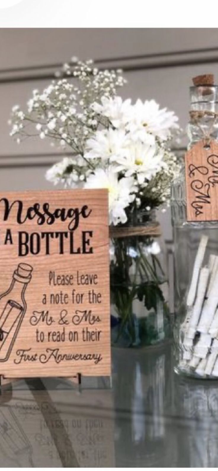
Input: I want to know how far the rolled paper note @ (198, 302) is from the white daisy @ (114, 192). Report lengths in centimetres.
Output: ~16.7cm
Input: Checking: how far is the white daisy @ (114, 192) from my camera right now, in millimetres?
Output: ~966mm
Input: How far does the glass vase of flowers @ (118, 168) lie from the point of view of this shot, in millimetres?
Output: ~963mm
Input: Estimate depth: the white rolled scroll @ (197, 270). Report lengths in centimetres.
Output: ~92.9cm
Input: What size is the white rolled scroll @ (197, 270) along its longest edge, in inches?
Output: ~3.3in
